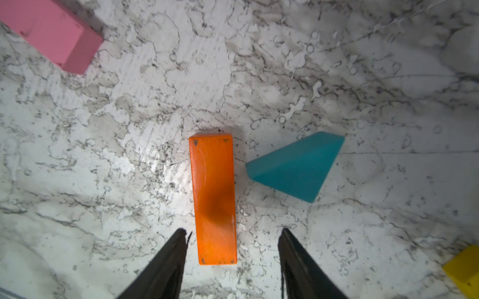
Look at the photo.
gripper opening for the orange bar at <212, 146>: 2.7 cm.
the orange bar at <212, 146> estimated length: 8.8 cm.
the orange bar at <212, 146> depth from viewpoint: 10.8 cm.
